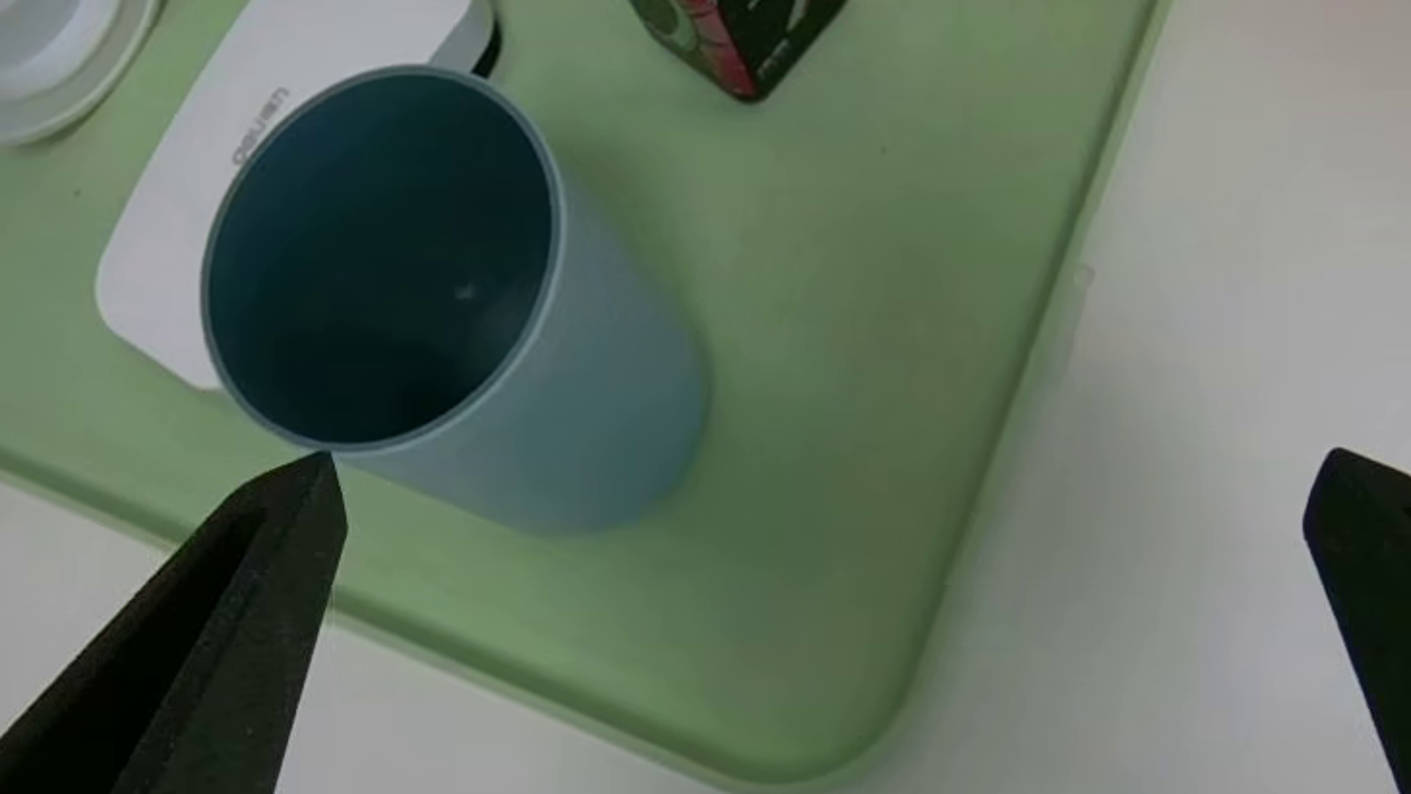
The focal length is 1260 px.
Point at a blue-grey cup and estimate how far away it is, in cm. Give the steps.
Position in the image: (448, 337)
Edges: (277, 130), (598, 528)
Apparent span = sqrt((598 - 277)^2 + (528 - 130)^2) = 511 px
Actual span: about 10.8 cm
Depth = focal length * actual span / apparent span = 1260 * 10.8 / 511 = 26.6 cm
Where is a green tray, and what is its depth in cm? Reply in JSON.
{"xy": [852, 215], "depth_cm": 30.7}
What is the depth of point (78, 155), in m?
0.382
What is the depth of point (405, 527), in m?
0.328
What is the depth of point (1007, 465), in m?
0.288
